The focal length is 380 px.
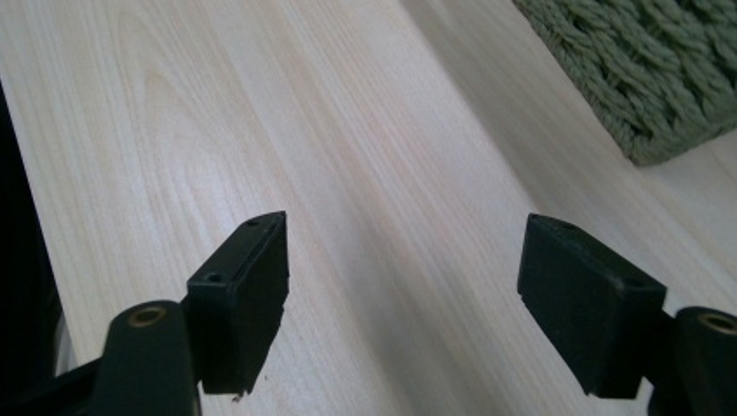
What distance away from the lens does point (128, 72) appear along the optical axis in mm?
179

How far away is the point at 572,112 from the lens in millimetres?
152

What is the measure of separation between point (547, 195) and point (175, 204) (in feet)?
0.496

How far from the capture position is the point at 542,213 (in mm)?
143

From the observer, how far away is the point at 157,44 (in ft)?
0.597

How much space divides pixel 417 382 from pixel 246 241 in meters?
0.086

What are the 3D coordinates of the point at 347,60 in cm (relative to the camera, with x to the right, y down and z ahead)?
(-0.9, -6.6, 16.9)

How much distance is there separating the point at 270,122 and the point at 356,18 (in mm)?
63

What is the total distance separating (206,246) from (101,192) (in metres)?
0.057

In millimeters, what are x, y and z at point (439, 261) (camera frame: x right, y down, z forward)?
(27, 20, 143)

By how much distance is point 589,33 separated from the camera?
13.6 cm

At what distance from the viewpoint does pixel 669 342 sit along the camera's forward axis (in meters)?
0.063

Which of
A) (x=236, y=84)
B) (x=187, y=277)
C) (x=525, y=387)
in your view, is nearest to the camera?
(x=525, y=387)

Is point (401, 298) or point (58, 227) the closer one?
point (401, 298)

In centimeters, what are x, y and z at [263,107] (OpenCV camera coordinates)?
(-4.6, -4.5, 16.7)

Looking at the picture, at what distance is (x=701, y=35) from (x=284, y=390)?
16.9 cm

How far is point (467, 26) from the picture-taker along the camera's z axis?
0.167 metres

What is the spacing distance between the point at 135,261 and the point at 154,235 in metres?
0.013

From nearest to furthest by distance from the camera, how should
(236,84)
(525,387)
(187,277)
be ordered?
(525,387) → (187,277) → (236,84)

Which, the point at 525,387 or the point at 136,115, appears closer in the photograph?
the point at 525,387

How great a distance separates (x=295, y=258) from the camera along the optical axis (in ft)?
0.488

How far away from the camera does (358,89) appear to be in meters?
0.165

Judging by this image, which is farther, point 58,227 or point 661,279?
point 58,227
